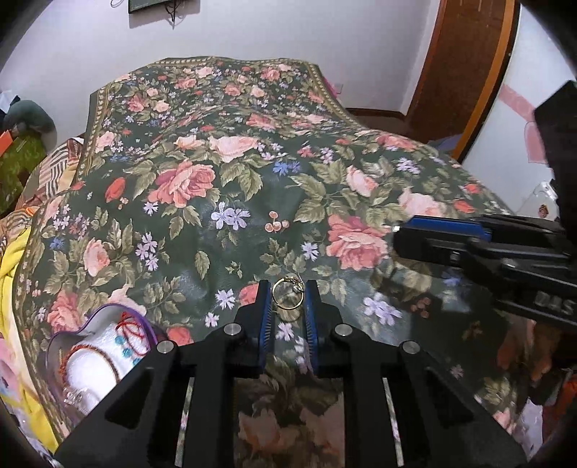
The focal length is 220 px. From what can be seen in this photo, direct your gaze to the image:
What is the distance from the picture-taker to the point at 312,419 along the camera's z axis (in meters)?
0.100

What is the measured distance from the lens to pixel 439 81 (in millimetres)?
1230

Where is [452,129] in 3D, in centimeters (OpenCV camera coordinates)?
(138.4, -87.6, 135.8)

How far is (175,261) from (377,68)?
2.076 meters

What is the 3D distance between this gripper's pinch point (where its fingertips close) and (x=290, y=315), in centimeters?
2.8

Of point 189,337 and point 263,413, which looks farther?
point 189,337

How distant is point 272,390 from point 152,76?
73.3 cm

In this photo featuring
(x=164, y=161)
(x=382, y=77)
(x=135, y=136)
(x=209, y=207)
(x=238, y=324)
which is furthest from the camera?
(x=382, y=77)

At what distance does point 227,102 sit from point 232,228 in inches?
16.66

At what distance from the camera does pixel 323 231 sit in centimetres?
18.3

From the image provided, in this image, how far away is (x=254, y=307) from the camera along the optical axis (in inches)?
3.84

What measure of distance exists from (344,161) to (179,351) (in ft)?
0.694

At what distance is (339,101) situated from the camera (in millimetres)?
639

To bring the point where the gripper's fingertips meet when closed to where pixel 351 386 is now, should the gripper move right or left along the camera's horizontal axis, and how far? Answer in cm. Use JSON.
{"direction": "right", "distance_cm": 1.9}

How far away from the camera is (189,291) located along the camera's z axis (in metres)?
0.145

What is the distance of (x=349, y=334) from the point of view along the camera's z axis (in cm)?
7.5

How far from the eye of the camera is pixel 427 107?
1.504 meters

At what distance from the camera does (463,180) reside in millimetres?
202

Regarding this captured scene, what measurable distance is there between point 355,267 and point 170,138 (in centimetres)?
24.6

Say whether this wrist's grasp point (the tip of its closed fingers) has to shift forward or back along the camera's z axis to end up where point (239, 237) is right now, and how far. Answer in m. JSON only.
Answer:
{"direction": "forward", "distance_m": 0.033}

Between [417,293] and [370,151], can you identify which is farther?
[370,151]

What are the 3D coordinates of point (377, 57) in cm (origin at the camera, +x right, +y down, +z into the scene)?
(73.3, -145.8, 130.1)

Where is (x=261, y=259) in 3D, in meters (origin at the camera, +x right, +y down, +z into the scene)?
(-0.021, 0.020, 0.165)

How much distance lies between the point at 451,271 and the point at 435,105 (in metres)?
2.080

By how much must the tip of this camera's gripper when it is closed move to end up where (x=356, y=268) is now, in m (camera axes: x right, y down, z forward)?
(0.053, -0.006, 0.037)

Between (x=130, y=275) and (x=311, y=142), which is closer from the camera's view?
(x=130, y=275)

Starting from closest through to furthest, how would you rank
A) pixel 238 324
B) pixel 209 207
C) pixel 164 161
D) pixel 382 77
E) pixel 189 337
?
pixel 238 324 < pixel 189 337 < pixel 209 207 < pixel 164 161 < pixel 382 77
